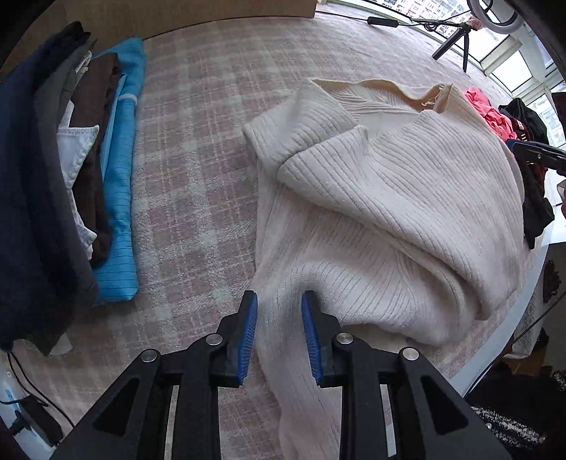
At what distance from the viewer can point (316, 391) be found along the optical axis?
11.7 centimetres

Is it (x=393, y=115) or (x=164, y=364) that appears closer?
(x=164, y=364)

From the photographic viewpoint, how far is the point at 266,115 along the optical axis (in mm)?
138

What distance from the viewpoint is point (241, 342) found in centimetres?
7.6

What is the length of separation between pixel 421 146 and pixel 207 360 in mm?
179

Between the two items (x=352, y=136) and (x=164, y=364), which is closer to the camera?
(x=164, y=364)

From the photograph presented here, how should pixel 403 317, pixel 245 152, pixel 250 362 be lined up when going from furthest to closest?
pixel 245 152
pixel 250 362
pixel 403 317

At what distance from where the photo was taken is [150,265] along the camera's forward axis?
13.5 centimetres

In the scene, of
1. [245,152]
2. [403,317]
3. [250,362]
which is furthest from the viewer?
[245,152]

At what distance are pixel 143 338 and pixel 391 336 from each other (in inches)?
7.11

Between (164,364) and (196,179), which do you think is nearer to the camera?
(164,364)

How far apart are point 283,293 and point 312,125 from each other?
0.100 m

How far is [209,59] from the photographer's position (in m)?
0.181

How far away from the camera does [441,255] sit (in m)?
0.103

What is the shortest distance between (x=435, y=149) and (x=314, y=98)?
9.6 centimetres

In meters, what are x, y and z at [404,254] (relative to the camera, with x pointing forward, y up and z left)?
(0.117, -0.014, -0.073)

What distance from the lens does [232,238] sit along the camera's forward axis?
14.9 cm

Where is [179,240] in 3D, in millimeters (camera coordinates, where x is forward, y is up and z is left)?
(142, -7, 73)

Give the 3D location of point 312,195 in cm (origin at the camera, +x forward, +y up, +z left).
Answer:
(11.8, 1.9, -1.6)

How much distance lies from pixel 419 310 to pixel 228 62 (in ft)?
0.932

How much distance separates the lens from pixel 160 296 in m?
0.132

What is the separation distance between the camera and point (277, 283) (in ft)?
0.417

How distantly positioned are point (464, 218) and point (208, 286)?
182 mm
